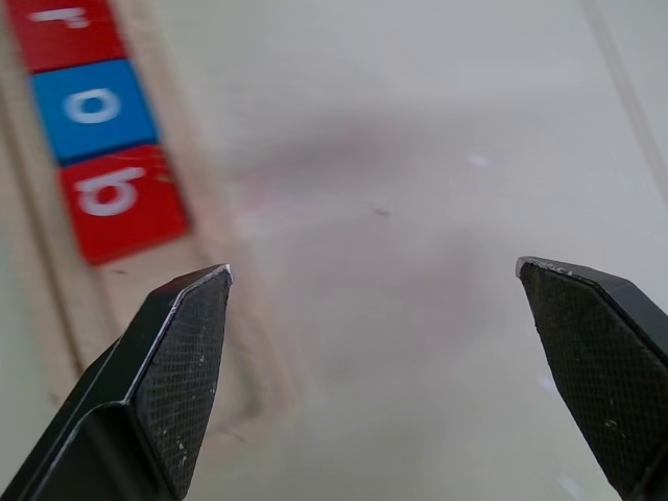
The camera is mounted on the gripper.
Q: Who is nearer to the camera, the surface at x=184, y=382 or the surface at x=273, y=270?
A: the surface at x=184, y=382
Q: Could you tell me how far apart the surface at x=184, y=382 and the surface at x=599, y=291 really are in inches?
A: 3.0 inches
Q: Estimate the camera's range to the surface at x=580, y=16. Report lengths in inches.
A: 7.5 inches
